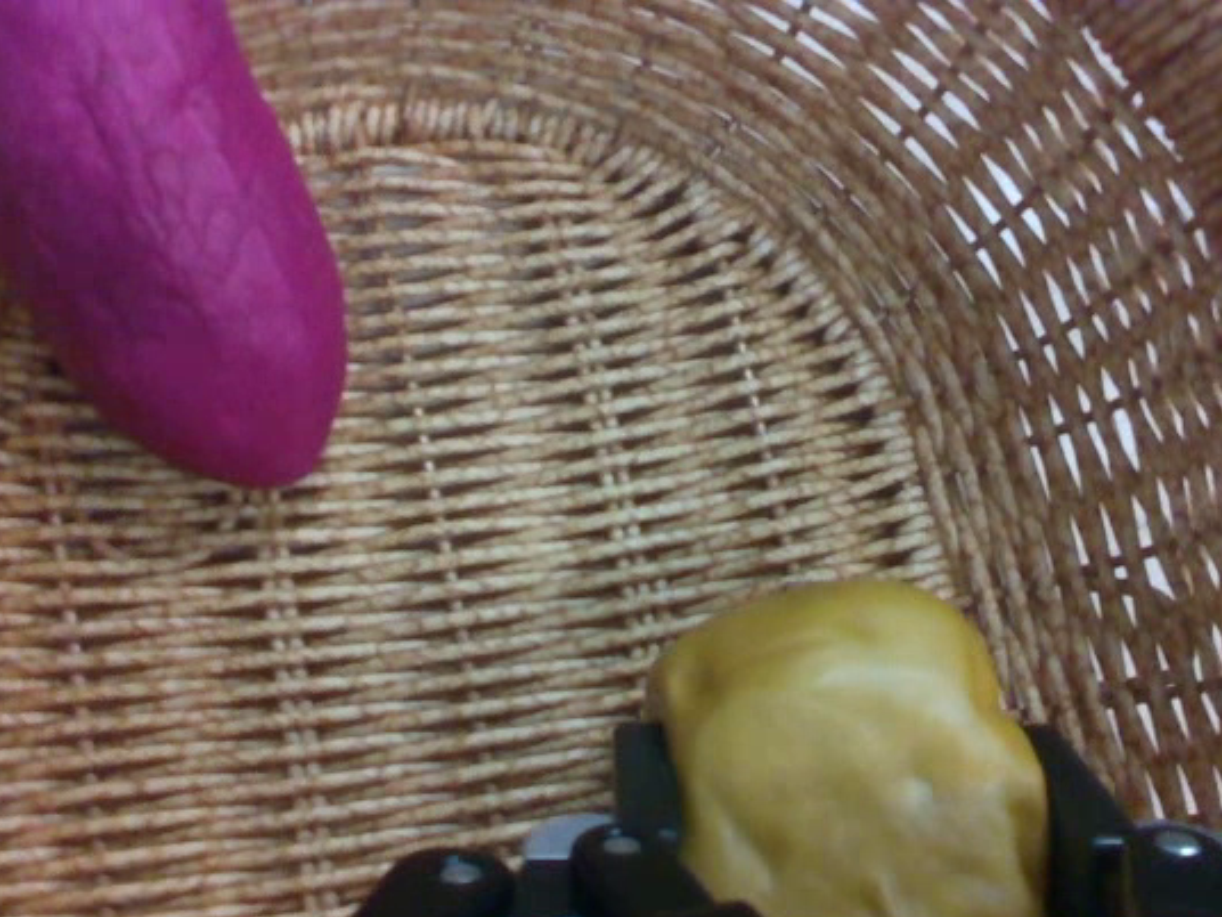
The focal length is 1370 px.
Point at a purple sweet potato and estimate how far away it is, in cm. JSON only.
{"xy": [149, 226], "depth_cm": 19.7}
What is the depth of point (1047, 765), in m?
0.165
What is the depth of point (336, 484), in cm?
23.9
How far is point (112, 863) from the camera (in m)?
0.219
